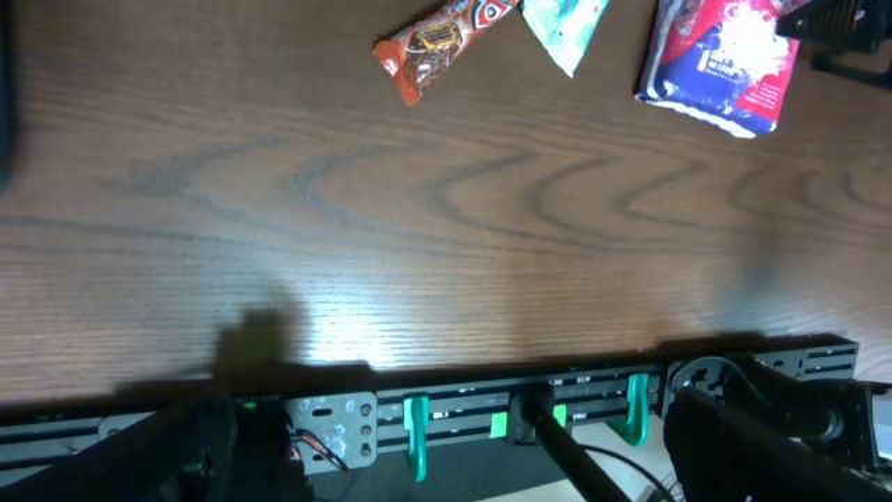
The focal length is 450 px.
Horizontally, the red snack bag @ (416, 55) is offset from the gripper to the left.
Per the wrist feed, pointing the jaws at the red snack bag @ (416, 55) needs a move up.
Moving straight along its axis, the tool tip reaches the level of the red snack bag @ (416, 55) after 12.2 inches.
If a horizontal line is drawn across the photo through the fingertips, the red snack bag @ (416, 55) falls above it.
